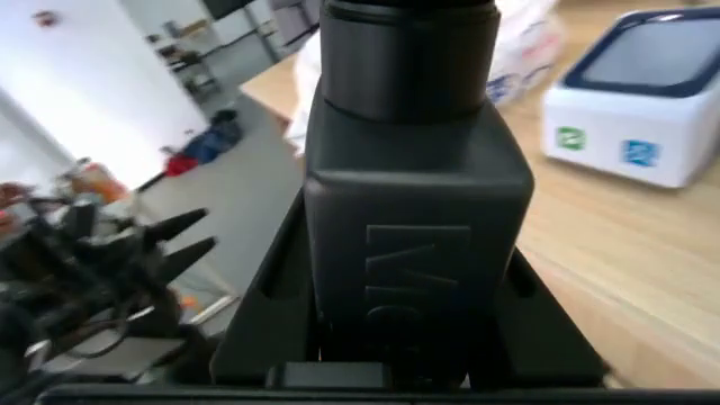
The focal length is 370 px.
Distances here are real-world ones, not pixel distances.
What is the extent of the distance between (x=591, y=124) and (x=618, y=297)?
119 millimetres

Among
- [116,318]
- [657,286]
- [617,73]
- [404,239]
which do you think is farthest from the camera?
[116,318]

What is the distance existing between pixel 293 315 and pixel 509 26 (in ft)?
1.19

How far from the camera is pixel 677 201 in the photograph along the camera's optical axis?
8.89 inches

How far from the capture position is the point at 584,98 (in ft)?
0.83

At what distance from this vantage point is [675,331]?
0.18 meters

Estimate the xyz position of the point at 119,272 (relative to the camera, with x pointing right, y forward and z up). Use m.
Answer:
(-0.257, 0.401, -0.075)

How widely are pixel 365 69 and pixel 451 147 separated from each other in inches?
0.76

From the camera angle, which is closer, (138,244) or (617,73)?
(617,73)

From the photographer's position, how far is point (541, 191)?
281mm

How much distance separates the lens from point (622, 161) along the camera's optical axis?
247mm

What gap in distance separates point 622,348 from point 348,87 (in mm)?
252

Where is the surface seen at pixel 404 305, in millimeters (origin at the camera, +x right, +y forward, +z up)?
(9, 71, -19)

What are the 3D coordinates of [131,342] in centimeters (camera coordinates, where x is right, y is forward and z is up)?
(-24.4, 40.0, -15.1)

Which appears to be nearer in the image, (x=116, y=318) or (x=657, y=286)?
(x=657, y=286)

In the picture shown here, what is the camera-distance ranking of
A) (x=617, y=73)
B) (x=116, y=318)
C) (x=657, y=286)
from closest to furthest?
1. (x=657, y=286)
2. (x=617, y=73)
3. (x=116, y=318)

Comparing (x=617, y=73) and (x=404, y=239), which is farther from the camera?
(x=617, y=73)

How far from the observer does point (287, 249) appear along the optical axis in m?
0.09

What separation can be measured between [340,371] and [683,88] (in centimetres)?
26.1

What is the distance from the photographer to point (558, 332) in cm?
7.3

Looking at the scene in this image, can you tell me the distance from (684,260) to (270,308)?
236 millimetres

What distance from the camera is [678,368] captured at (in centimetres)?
18.8

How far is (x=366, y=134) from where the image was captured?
6.3 centimetres
